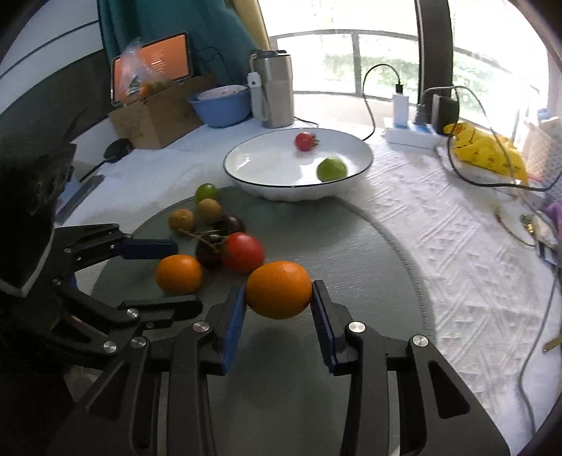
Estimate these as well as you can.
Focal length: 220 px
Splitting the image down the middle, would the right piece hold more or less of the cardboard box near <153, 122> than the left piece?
less
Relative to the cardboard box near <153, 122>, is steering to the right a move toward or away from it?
away from
